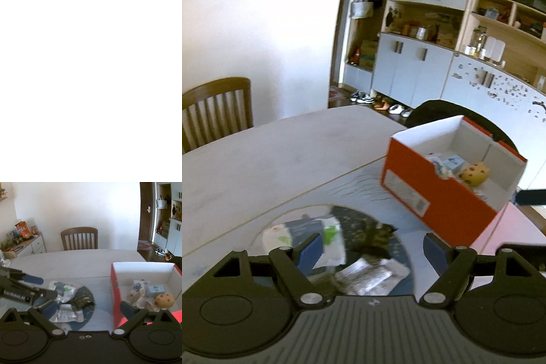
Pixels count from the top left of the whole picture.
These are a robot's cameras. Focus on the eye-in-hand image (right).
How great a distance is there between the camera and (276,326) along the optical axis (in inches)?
1.77

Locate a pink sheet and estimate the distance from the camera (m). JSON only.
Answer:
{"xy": [512, 224], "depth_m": 0.373}

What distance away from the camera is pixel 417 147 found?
41.8 centimetres

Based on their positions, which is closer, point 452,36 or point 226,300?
point 226,300

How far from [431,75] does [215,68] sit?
191.5 centimetres

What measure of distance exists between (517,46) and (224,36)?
2.30 metres

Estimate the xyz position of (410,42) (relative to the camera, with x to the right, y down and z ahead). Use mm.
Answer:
(489, -1518, 1888)

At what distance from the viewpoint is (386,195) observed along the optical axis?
0.39m

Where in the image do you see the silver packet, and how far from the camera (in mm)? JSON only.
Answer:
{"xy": [373, 274], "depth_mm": 255}

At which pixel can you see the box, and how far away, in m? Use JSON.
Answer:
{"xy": [431, 196], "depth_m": 0.317}

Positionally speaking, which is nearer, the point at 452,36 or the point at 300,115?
the point at 300,115

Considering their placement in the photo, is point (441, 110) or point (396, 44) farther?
point (396, 44)

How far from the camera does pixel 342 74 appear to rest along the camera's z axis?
286.4 cm

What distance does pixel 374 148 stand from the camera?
49.9cm

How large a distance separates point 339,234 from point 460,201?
174mm

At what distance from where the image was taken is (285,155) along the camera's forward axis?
1.443 ft

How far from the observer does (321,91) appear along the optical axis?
1.29 meters

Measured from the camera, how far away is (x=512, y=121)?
4.834 feet

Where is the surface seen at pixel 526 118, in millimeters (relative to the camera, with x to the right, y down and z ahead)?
(1390, -560, 1361)

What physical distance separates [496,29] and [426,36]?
0.80 metres

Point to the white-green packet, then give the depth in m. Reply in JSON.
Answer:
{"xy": [333, 240], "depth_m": 0.259}
